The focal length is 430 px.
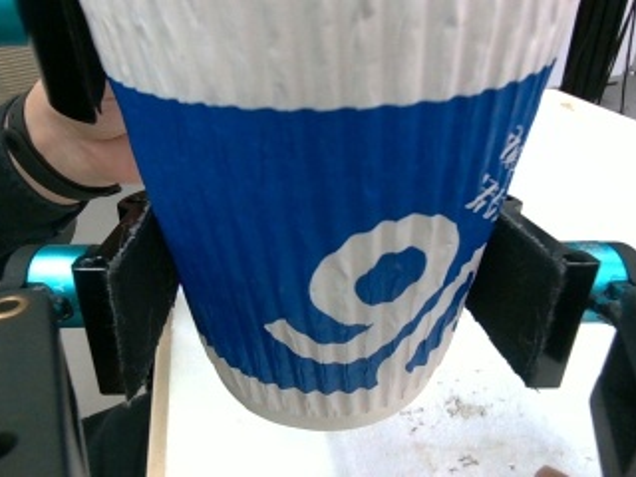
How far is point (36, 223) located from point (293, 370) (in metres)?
0.225

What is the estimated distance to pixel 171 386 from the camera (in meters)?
0.286

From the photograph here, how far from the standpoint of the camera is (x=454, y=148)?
0.214 ft

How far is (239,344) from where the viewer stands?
9.6 cm

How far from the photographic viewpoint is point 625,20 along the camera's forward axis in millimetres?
1201

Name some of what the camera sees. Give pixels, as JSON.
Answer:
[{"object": "cup", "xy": [326, 229]}]

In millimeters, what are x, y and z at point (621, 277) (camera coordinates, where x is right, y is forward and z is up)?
(55, 84, -7)

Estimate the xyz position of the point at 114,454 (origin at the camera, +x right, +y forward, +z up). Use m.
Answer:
(-0.169, 0.344, -0.179)

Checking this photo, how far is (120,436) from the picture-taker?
35.9 centimetres

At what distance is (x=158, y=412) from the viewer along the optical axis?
0.886 feet

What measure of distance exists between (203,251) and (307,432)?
0.205 metres

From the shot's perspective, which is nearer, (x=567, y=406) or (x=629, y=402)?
(x=629, y=402)

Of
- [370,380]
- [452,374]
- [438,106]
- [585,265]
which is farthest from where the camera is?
[452,374]

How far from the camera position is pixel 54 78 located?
6.4cm

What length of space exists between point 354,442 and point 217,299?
191mm

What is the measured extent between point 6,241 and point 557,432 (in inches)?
13.46

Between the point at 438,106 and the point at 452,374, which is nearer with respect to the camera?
the point at 438,106

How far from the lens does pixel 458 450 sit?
0.780 ft
